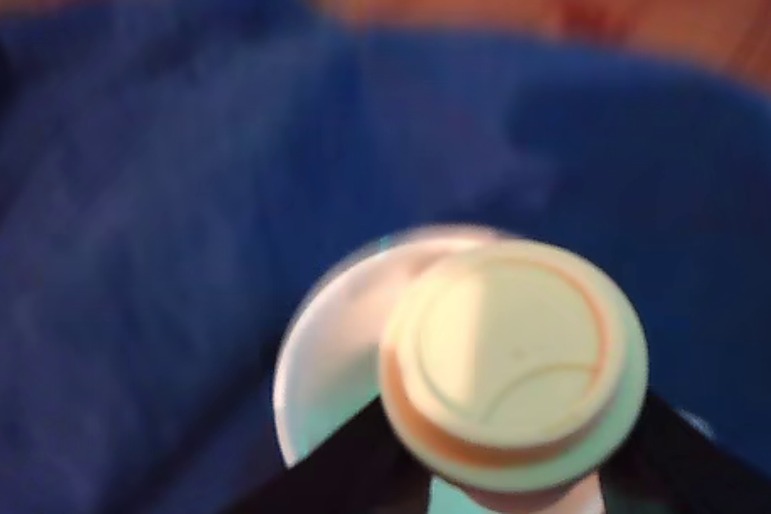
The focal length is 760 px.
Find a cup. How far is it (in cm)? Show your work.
Location: (514, 349)
Edges: (422, 463), (601, 273)
Span in pixels = sqrt((601 - 422)^2 + (463 - 273)^2) = 261 px
Physical span ≈ 3.4 cm
Distance from the camera = focal length * physical span / span in pixels = 760 * 3.4 / 261 = 9.9 cm
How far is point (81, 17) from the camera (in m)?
0.290
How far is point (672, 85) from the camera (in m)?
0.298
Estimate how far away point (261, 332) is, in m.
0.214
